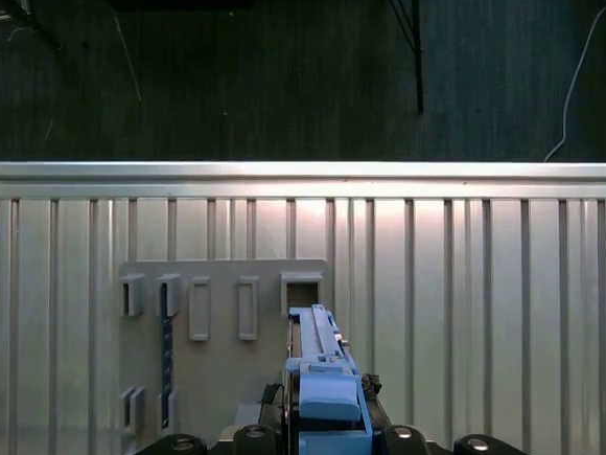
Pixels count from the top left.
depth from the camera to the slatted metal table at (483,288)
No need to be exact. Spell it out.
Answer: Forty-two centimetres.
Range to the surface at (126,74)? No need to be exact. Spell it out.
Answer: One hundred twenty-three centimetres.
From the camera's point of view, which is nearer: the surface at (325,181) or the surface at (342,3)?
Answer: The surface at (325,181).
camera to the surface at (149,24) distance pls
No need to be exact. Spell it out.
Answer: One hundred twenty-four centimetres.
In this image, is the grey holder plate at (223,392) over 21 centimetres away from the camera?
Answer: Yes.
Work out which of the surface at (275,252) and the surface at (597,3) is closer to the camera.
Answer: The surface at (275,252).
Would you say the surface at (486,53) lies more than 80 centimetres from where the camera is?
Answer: Yes.
